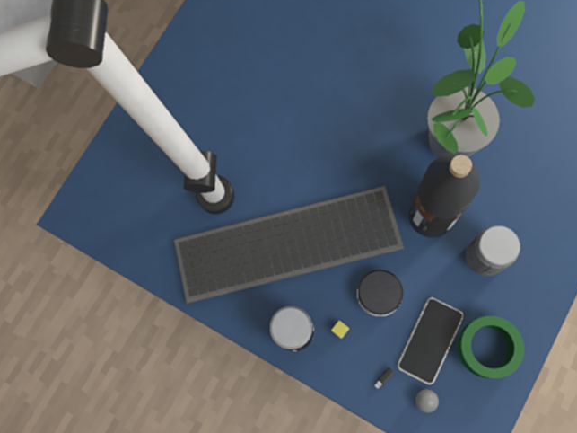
i need the depth for the bottle near <443, 195>
Answer in cm. -> ~99.7 cm
What is the distance between the bottle near <443, 195> and point <432, 199>, measured point to point in cm? -> ~2.6 cm
What's the distance from my viewpoint to the can near <292, 329> in cm? -> ~110.2 cm
Estimate the distance that separates the jar near <493, 251> and the can near <292, 329>. Answer in cm. -> ~37.6 cm
please estimate depth for the jar near <493, 251>
Answer in cm. -> ~110.8 cm
